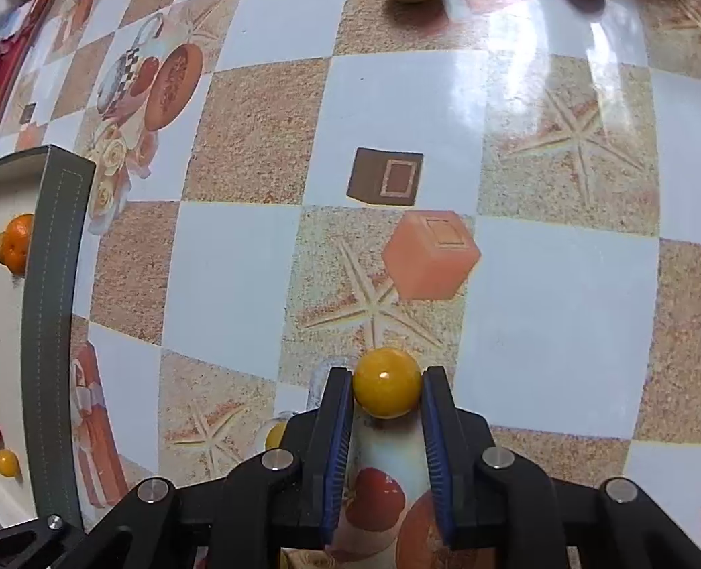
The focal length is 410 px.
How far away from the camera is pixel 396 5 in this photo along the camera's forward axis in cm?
14.6

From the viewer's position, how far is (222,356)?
162 mm

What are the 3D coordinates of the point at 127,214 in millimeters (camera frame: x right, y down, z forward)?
(-117, -36, 192)

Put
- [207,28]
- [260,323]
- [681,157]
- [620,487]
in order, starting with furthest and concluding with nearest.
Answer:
1. [207,28]
2. [260,323]
3. [681,157]
4. [620,487]

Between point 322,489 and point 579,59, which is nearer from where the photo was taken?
point 322,489

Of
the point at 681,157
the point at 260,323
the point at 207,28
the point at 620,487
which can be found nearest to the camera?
the point at 620,487

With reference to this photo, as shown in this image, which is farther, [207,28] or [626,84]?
[207,28]

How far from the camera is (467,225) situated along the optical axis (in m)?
0.13

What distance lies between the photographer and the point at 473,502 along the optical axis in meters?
0.07

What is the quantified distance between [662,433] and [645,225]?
0.230ft

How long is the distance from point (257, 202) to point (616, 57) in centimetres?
15.3

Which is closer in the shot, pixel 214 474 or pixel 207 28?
pixel 214 474

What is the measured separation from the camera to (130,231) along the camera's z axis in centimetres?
19.0

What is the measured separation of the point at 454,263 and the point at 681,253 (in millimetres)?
79

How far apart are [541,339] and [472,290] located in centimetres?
2.7

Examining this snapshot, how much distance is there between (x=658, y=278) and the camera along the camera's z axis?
10.6cm

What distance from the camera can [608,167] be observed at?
0.374ft

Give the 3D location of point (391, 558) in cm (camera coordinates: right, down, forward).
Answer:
(1.3, 10.4, 13.1)

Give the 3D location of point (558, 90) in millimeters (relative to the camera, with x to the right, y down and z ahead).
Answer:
(72, -69, 121)

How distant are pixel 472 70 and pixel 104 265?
0.20 m

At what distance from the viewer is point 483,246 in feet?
0.42

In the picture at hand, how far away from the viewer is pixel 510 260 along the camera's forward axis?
0.409 ft

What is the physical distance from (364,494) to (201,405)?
0.255ft
